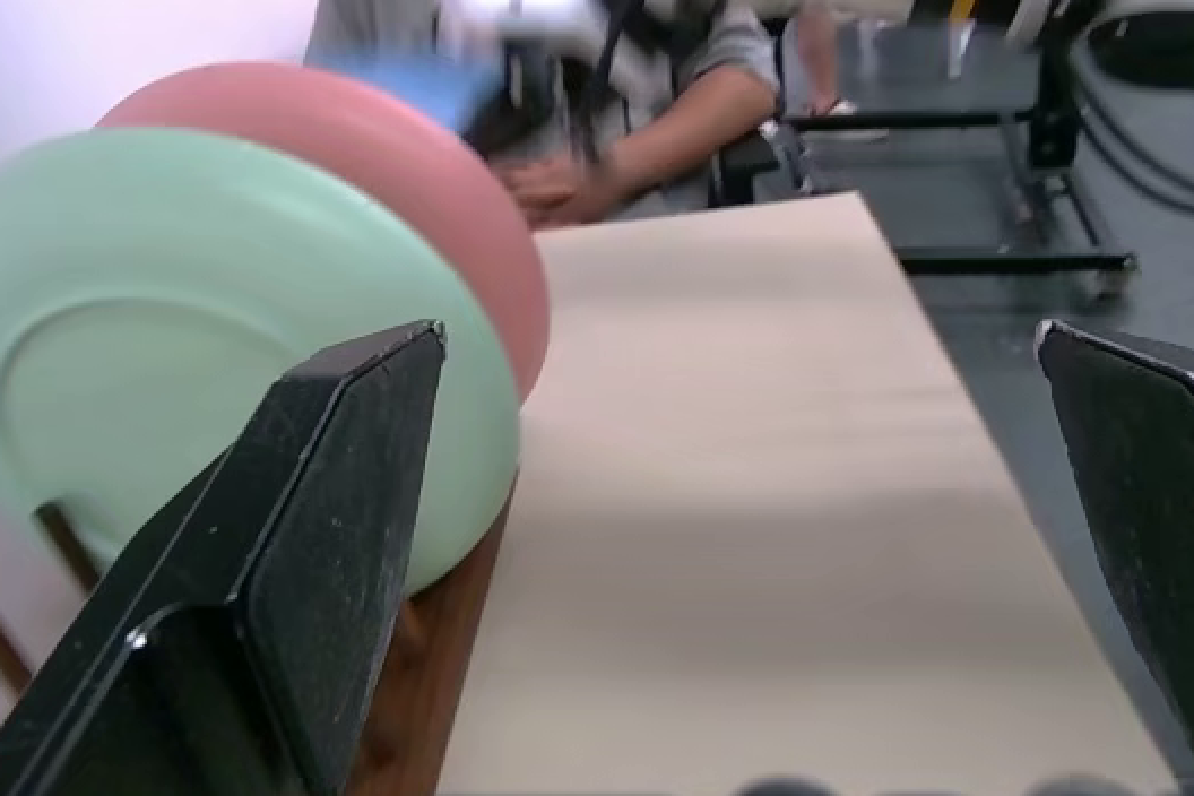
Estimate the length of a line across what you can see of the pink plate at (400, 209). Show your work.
Physical size ≈ 15.2 cm
Opposite edges: (187, 72), (548, 304)
Size in pixels = sqrt((548 - 187)^2 + (304 - 72)^2) = 429 px
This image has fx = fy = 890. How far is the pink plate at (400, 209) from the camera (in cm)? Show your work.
Distance from the camera = focal length * physical size / size in pixels = 890 * 15.2 / 429 = 31.5 cm
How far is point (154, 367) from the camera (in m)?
0.25
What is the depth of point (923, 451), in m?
0.39
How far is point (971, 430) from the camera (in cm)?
40.1
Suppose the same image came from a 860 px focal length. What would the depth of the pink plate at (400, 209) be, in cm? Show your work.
Distance from the camera = focal length * physical size / size in pixels = 860 * 15.2 / 429 = 30.5 cm
